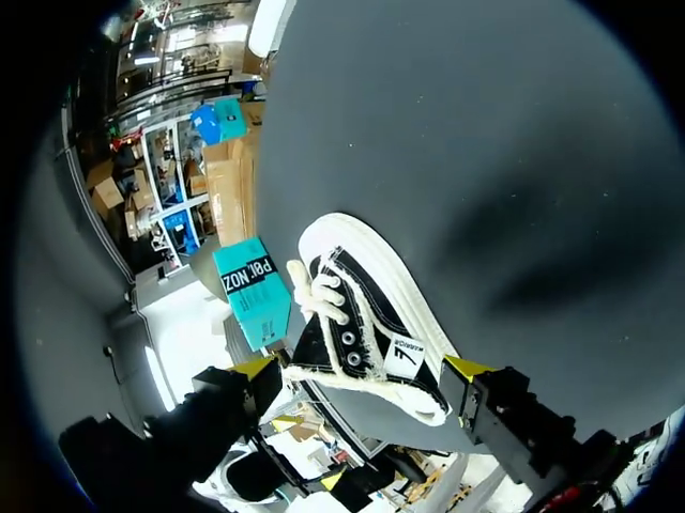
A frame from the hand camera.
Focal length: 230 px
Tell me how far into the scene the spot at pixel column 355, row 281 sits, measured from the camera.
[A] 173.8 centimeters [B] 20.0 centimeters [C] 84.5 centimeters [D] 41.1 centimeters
[B]
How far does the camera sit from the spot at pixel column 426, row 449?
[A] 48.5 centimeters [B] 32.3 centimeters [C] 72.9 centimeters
[B]
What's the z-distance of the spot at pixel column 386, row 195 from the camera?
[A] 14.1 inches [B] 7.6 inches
[B]
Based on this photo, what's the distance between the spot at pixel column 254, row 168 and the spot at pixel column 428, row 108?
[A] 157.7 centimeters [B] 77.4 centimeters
[B]
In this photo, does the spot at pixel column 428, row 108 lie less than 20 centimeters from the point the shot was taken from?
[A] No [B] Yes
[B]
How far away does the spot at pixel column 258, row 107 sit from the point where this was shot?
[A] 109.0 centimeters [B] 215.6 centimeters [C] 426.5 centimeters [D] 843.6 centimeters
[A]
